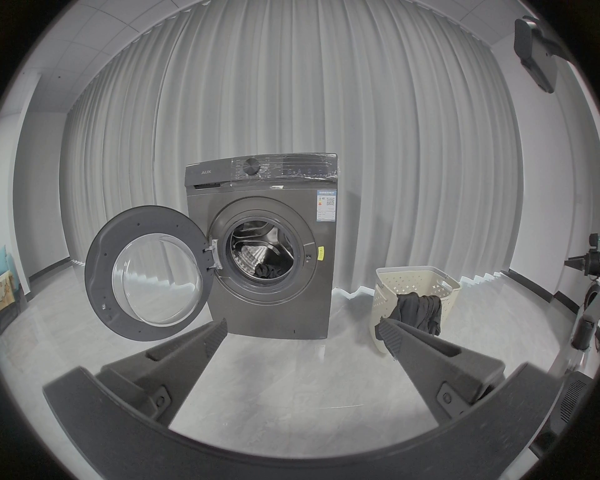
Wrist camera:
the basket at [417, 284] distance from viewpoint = 759 mm
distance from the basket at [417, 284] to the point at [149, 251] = 1988 mm
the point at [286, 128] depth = 907 mm
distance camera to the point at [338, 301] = 1064 mm
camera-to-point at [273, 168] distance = 527 mm
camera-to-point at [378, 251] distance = 1053 mm
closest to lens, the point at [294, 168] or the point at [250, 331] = The point at [294, 168]
